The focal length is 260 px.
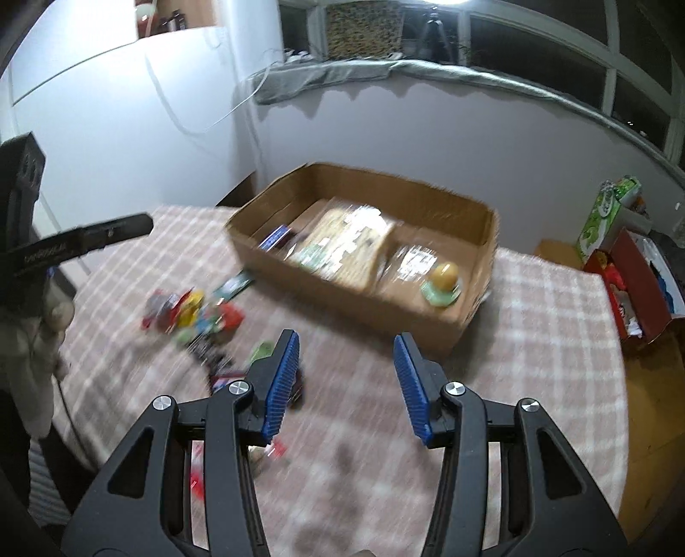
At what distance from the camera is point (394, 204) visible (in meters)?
0.323

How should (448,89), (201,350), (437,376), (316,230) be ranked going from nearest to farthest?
(437,376)
(201,350)
(316,230)
(448,89)

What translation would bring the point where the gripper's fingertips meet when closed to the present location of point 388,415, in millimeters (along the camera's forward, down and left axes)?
(52, 76, -34)

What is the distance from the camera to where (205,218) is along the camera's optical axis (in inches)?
15.49

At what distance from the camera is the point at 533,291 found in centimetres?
24.4

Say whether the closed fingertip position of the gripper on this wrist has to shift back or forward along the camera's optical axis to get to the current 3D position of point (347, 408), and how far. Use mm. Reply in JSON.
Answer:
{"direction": "forward", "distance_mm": 59}

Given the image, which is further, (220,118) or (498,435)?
(220,118)

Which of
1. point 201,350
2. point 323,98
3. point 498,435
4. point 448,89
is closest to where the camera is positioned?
point 498,435

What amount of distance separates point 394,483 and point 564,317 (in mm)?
243

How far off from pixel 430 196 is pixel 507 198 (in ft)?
1.650

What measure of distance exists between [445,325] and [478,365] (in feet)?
0.242

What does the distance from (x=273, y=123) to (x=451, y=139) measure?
0.508m

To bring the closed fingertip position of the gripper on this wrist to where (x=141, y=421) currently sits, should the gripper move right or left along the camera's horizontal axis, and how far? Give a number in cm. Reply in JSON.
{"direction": "left", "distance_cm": 5.9}

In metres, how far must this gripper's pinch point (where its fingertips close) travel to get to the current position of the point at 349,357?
0.099

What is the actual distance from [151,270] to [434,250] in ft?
1.292

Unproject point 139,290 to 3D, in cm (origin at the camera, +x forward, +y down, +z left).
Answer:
(29.4, 2.7, 28.9)

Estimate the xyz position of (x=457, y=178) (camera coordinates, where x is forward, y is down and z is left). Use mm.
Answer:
(641, -253, -310)

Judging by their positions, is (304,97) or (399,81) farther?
(304,97)

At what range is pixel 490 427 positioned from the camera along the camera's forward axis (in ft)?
0.204

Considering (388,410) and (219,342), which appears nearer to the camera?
(388,410)

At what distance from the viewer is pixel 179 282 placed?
11.70 inches

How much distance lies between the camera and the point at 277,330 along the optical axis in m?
0.244

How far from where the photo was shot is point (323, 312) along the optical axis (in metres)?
0.254

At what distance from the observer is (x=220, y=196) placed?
2.286 ft

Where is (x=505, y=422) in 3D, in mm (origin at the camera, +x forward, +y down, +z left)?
(61, 48, -51)

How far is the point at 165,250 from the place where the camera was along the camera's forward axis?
0.348 metres

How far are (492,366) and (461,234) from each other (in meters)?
0.161
